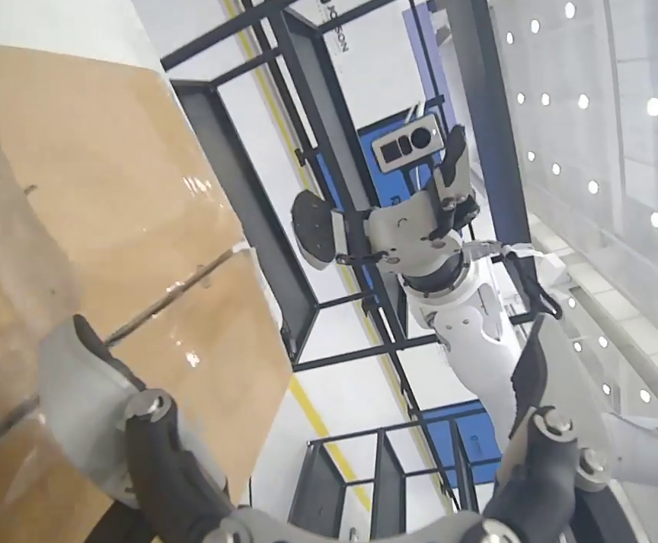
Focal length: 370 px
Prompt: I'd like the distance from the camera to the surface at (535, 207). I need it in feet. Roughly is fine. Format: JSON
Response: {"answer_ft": 17}

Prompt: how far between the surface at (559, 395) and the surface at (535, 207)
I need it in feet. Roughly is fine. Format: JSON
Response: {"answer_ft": 20}

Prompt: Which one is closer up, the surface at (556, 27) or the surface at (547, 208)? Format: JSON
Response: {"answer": "surface at (556, 27)"}

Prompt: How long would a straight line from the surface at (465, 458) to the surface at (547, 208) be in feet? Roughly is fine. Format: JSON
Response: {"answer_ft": 16}

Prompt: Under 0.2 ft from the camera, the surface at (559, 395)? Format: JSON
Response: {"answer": false}

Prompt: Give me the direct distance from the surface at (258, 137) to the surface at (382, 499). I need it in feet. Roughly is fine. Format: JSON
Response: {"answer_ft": 7}

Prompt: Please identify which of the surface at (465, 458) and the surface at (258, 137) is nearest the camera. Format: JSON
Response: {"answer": "surface at (465, 458)"}

